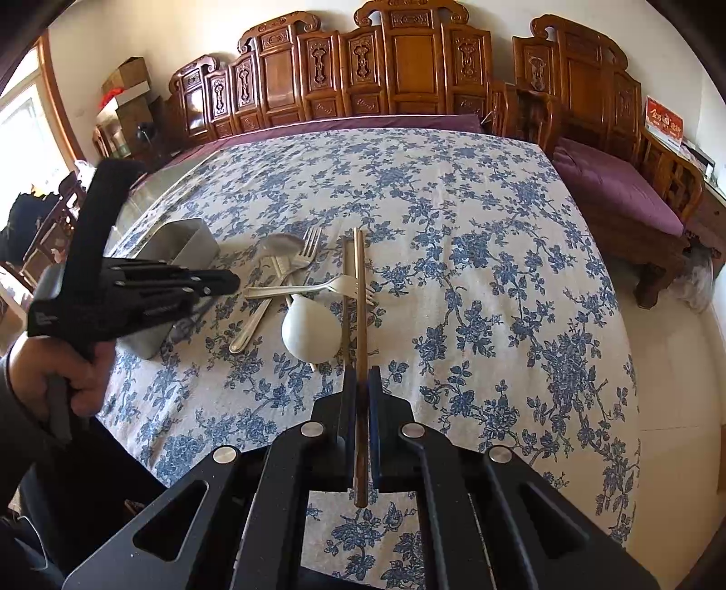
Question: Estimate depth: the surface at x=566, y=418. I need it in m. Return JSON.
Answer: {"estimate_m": 0.174}

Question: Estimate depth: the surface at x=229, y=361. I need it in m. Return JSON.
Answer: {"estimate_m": 0.256}

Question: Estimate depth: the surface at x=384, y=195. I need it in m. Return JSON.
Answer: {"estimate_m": 0.396}

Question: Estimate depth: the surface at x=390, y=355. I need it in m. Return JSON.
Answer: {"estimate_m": 0.239}

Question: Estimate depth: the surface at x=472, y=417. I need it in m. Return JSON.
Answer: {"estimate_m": 0.194}

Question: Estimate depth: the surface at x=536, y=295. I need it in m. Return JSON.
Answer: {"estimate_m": 0.253}

